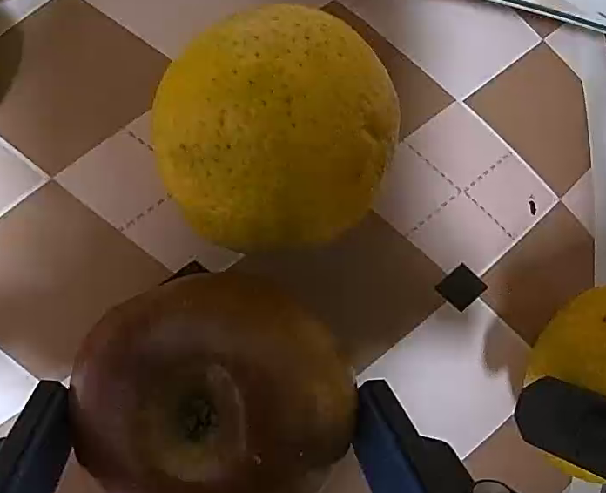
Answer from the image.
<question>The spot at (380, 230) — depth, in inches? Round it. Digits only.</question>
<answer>6</answer>
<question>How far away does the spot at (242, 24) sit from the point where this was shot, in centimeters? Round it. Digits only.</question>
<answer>10</answer>
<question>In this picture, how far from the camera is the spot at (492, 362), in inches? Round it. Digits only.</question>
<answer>7</answer>
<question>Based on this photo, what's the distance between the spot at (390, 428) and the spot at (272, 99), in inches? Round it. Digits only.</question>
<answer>3</answer>
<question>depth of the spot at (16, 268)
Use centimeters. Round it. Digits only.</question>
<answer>13</answer>
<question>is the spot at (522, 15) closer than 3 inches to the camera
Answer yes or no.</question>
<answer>No</answer>
